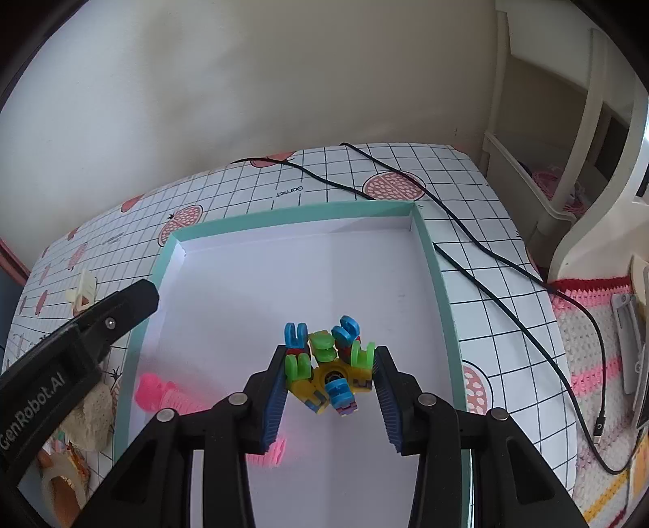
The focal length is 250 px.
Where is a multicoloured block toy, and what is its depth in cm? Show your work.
Pixel: (341, 375)
Endpoints: (284, 365), (372, 365)
Apparent span = 372 − 284 = 88 px
Real span ≈ 3.7 cm
Distance from the camera = focal length × real span / apparent span = 250 × 3.7 / 88 = 10.5 cm
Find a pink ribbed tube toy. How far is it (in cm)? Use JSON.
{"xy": [154, 394], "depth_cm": 14.1}
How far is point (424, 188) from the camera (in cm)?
22.5
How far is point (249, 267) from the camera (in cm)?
20.3
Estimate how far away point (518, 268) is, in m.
0.168
